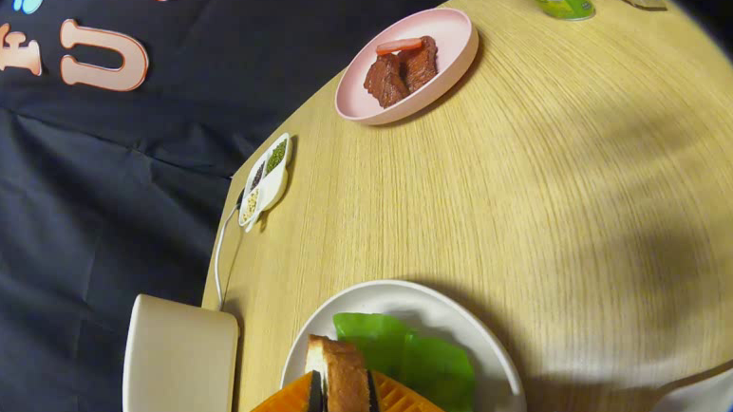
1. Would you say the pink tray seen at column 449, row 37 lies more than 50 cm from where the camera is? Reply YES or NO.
NO
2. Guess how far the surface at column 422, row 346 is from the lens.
15.2 cm
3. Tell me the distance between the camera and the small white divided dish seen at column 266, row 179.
49.4 cm
